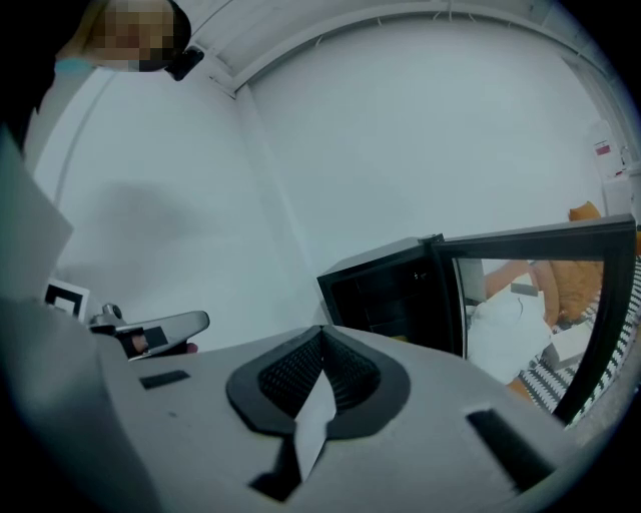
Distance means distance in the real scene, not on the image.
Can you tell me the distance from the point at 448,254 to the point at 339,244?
541 millimetres

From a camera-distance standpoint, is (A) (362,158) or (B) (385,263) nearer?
(B) (385,263)

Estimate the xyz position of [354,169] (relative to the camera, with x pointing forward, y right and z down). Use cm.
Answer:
(72.4, 17.3, -44.5)

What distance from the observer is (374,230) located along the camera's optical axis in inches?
28.69

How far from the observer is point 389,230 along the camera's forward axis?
0.71m

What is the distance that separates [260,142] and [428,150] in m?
1.04

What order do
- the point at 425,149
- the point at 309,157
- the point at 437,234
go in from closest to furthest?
1. the point at 437,234
2. the point at 425,149
3. the point at 309,157

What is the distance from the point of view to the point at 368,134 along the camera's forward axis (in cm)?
67.4

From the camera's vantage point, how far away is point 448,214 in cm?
60.1

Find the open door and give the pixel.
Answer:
(536, 292)

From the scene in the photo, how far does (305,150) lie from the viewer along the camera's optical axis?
80.1cm

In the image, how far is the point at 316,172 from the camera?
0.79 m

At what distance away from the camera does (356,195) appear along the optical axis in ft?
2.42

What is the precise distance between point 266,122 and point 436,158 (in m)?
1.14

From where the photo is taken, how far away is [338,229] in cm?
78.5

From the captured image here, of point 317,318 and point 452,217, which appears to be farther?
point 317,318

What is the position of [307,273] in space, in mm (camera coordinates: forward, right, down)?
(855, -75, 105)

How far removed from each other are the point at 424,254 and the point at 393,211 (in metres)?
0.39
